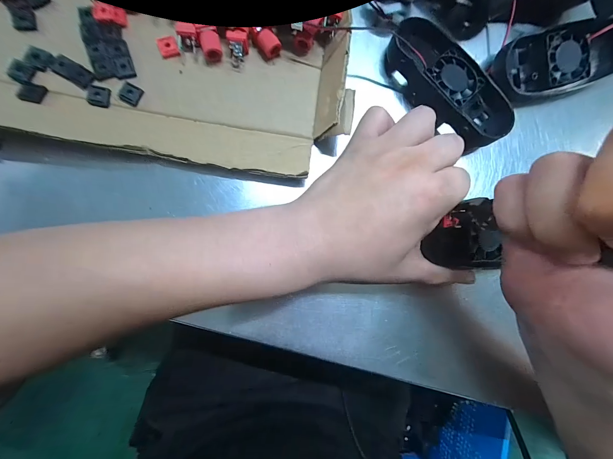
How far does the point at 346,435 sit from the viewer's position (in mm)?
385

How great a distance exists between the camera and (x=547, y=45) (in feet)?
0.682

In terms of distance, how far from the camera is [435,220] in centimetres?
15.9

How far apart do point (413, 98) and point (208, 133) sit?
16.5 centimetres

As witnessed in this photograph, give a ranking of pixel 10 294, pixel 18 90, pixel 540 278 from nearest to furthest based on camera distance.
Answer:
1. pixel 10 294
2. pixel 540 278
3. pixel 18 90

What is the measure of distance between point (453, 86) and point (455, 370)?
232 millimetres

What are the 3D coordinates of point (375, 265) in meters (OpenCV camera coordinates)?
(0.042, 0.022, 0.158)

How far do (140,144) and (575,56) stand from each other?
34.7cm

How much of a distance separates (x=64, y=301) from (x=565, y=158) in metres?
0.247

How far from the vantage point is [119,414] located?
1.204 feet

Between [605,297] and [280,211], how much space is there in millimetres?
156

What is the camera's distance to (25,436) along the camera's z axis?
228mm

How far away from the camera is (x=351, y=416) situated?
39.6cm

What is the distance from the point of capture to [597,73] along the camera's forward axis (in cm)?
23.1

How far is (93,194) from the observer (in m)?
0.189

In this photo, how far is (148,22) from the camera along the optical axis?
0.197 m

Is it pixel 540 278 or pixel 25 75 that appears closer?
pixel 540 278

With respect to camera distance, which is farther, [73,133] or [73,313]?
[73,133]

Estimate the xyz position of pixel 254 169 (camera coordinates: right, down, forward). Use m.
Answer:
(-0.038, -0.044, 0.191)

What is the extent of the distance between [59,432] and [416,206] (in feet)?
1.357

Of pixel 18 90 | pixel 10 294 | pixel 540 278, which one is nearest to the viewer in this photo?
pixel 10 294

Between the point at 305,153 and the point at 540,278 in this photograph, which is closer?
the point at 540,278

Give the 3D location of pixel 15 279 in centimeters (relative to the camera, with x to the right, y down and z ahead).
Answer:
(-10.1, 1.7, 9.0)
